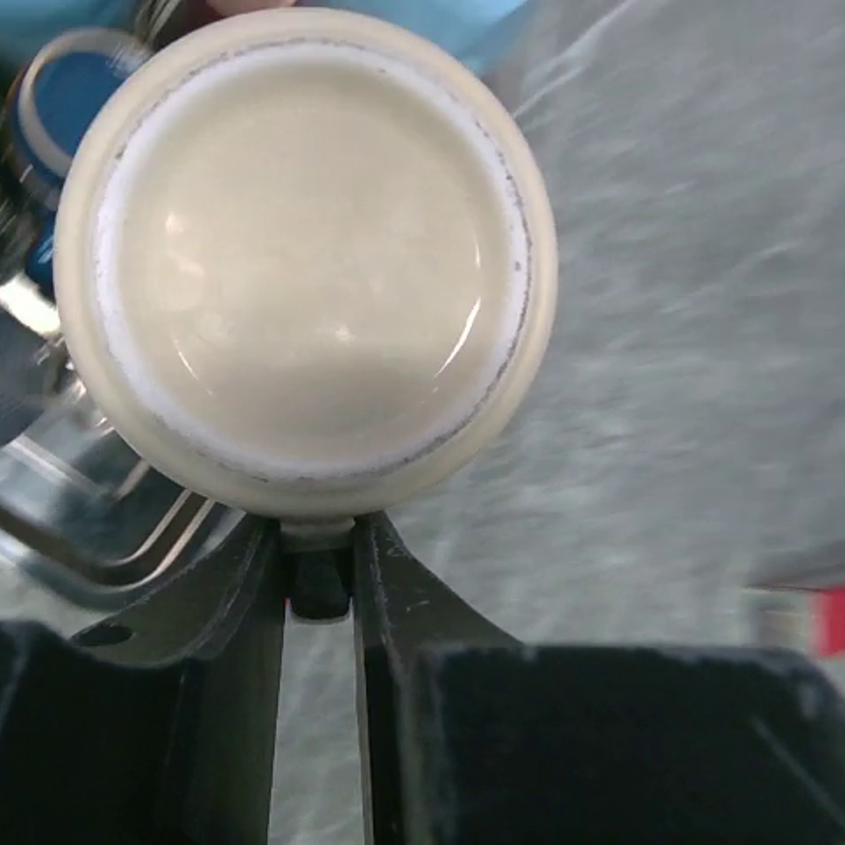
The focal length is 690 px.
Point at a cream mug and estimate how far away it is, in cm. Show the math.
Location: (308, 247)
Edges: (79, 150), (532, 376)
Apparent span = sqrt((532 - 79)**2 + (376 - 150)**2) = 506 px
Real span ~ 7.6 cm
Depth = focal length * real span / apparent span = 690 * 7.6 / 506 = 10.4 cm
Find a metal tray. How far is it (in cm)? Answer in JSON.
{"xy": [62, 506], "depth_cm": 29.9}
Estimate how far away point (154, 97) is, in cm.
9.5
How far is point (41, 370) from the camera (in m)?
0.27
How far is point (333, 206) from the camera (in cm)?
10.5
